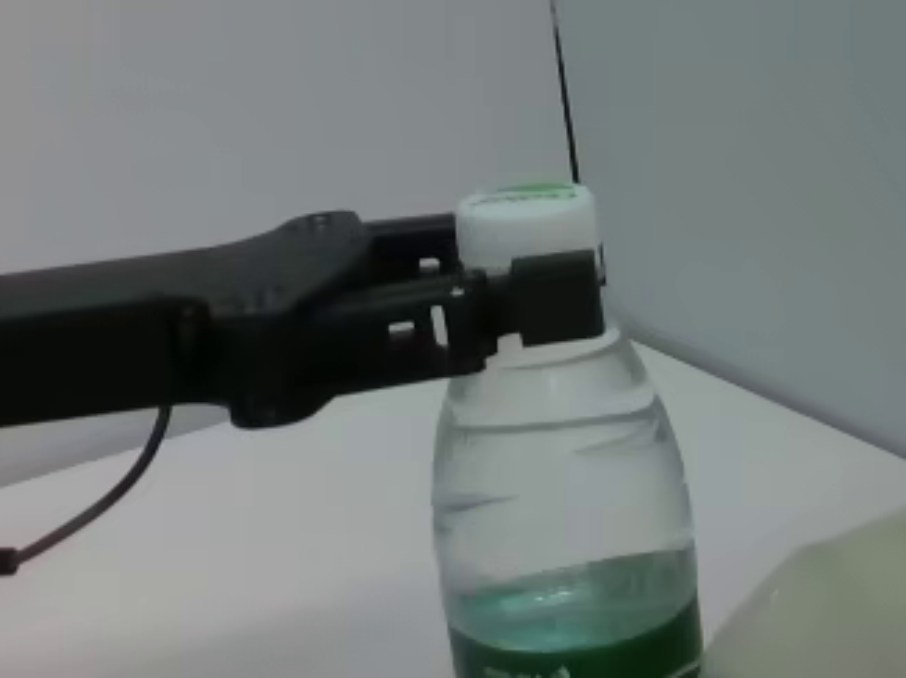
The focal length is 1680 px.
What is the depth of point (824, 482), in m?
0.64
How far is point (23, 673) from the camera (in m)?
0.57
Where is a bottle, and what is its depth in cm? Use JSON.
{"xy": [565, 615], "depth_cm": 36.8}
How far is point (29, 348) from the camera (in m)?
0.36
